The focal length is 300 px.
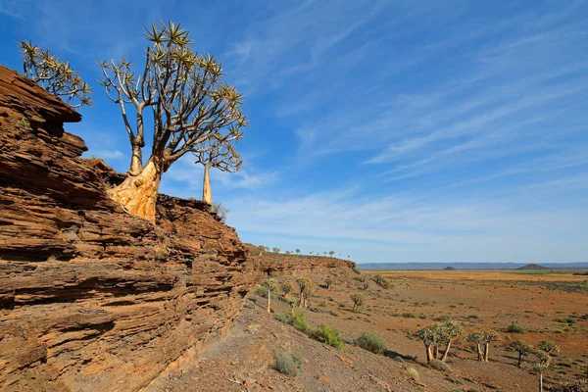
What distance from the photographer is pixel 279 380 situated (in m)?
12.2

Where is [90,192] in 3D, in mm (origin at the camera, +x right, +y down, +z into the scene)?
(-4608, -78, 6863)

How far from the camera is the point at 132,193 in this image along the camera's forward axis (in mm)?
9594

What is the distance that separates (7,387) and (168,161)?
318 inches

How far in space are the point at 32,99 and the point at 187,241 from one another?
6.58 m

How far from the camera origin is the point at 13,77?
5496mm

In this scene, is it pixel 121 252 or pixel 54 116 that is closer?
pixel 54 116

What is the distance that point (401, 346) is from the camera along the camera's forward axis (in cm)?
2948

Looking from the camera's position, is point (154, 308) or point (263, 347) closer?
point (154, 308)

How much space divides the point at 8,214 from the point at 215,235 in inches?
323

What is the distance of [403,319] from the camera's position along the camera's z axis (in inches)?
1672

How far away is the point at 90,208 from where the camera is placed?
706 cm

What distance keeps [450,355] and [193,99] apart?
30.8 m

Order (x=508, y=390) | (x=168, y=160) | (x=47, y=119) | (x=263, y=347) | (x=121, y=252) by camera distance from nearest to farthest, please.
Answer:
(x=47, y=119) < (x=121, y=252) < (x=168, y=160) < (x=263, y=347) < (x=508, y=390)

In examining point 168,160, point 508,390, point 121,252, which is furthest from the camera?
point 508,390

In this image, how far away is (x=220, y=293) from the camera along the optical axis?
13.2 metres

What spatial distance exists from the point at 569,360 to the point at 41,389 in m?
38.3

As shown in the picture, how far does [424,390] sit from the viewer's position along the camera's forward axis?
1745 cm

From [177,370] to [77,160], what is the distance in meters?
7.04

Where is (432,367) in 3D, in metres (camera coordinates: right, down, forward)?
(10.63, 13.19, 23.22)

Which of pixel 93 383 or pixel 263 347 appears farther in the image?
pixel 263 347

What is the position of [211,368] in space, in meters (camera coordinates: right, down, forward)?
(-2.90, 6.05, 10.59)

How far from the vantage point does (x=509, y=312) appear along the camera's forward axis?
50250 mm
